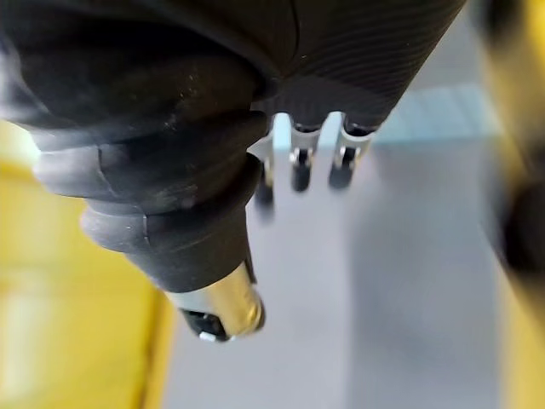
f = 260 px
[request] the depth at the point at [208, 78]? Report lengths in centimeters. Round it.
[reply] The depth is 5 cm.
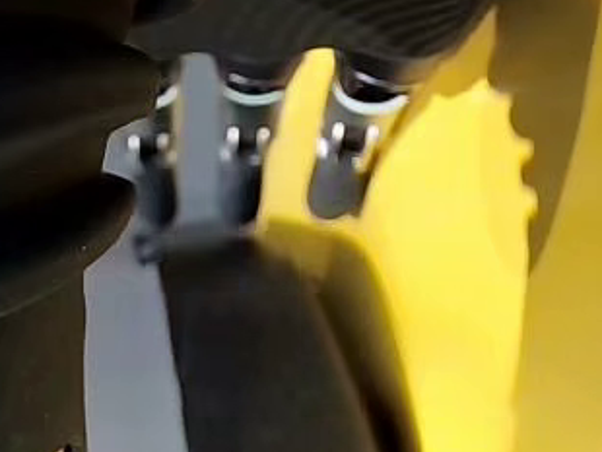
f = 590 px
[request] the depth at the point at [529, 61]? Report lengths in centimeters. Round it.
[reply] The depth is 14 cm.
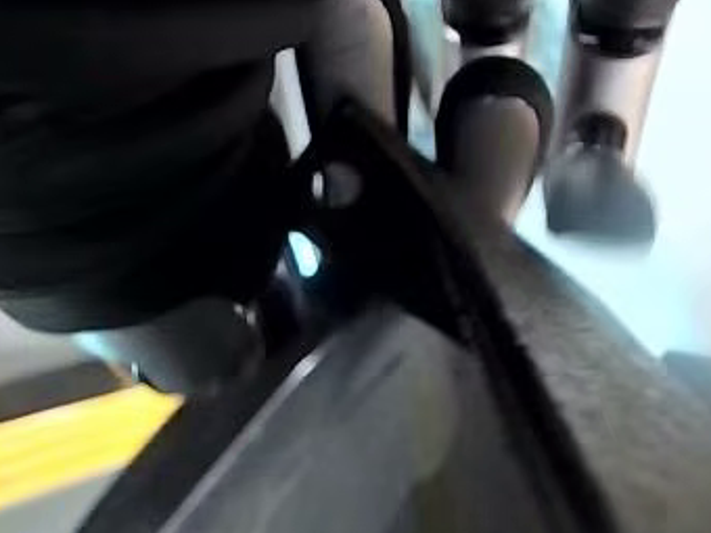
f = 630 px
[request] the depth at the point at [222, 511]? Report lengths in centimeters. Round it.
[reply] The depth is 8 cm.
